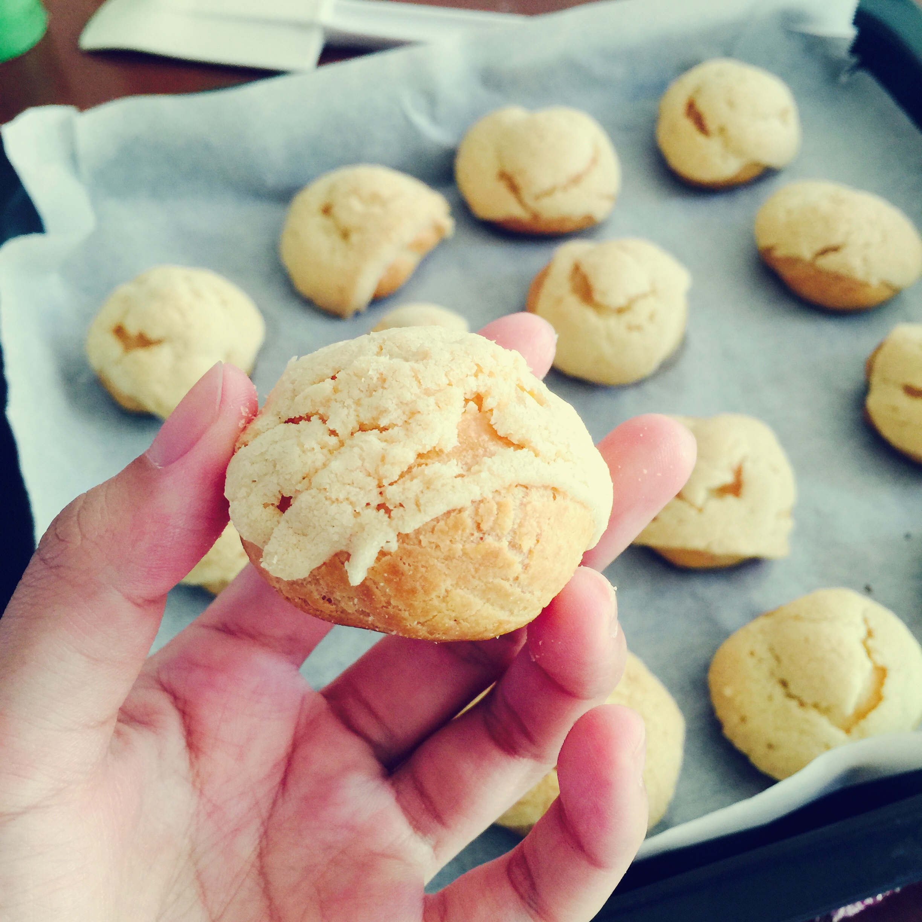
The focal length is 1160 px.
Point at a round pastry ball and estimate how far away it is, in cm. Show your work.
Position in the image: (418, 487)
Opposite edges: (229, 467), (608, 503)
Size in pixels = sqrt((608 - 229)**2 + (503 - 467)**2) = 381 px
Physical size ~ 5.9 cm
Depth = focal length * physical size / size in pixels = 1160 * 5.9 / 381 = 18.0 cm
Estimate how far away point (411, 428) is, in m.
0.177
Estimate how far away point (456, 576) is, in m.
0.176
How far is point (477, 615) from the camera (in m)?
0.180
